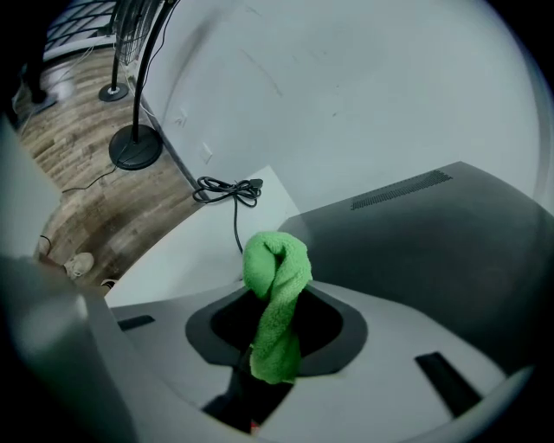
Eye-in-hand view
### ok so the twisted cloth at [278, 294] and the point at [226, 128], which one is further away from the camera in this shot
point at [226, 128]

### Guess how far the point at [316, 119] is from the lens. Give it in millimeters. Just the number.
382

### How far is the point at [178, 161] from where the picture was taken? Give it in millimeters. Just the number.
819

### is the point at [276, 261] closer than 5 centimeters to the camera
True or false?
False

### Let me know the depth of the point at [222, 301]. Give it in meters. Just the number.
0.062

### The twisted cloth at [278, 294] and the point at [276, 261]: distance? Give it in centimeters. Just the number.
2.2

